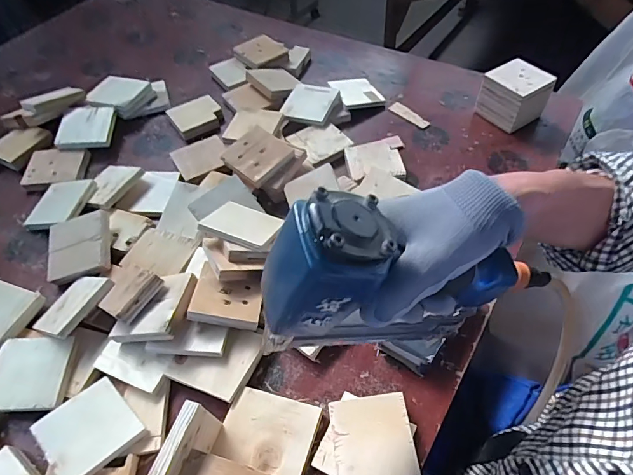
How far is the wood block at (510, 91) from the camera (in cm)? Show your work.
Edges: (528, 63), (496, 127)
Actual size ≈ 13.5 cm
Apparent size = √((528 − 496)² + (127 − 63)²) = 72 px
Focal length ≈ 410 px
Depth = focal length × actual size ÷ apparent size = 410 × 13.5 ÷ 72 = 76.9 cm
